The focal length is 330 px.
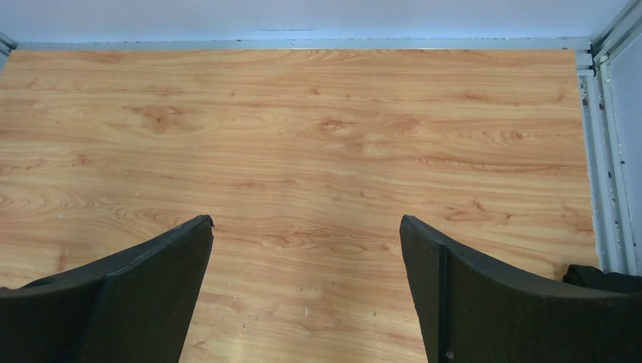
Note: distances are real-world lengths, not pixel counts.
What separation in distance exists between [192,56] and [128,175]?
255mm

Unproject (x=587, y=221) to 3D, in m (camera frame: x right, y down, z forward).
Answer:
(0.351, 0.055, 0.419)

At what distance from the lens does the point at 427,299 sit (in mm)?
113

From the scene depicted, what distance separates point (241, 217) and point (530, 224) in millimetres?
408

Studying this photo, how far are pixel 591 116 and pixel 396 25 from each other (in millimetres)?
325

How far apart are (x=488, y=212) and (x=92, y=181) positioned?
2.121 ft

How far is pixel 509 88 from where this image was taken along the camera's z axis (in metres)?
0.496

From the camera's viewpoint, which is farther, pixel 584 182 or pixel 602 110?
pixel 602 110

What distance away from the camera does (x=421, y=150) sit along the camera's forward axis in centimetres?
48.8

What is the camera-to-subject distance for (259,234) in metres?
0.490

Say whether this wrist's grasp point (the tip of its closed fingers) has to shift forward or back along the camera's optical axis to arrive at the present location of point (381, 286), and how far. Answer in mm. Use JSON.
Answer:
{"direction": "forward", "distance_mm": 288}

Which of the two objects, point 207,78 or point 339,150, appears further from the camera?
point 207,78

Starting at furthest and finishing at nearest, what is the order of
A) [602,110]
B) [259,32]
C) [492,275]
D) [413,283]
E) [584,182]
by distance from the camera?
[259,32] → [602,110] → [584,182] → [413,283] → [492,275]

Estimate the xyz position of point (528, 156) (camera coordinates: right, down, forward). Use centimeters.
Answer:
(29.9, -3.3, 45.9)

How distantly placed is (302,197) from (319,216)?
0.130 ft

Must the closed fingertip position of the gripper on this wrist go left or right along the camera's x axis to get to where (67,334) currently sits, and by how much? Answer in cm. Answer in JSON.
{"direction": "left", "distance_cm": 4.4}

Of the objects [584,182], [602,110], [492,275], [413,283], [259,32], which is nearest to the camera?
[492,275]

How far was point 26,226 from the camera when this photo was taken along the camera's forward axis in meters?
0.565

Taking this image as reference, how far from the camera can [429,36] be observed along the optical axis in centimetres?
54.8

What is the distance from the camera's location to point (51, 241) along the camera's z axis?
547mm

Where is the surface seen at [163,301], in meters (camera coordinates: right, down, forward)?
(-0.049, 0.039, 0.103)

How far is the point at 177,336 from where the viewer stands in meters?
0.113

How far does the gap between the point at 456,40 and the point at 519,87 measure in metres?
0.128

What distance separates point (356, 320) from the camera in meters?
0.429

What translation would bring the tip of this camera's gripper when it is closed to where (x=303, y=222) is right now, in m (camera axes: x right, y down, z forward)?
(-0.016, 0.044, 0.335)

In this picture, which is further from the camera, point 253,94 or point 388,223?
point 253,94

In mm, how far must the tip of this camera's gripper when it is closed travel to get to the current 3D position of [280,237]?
343
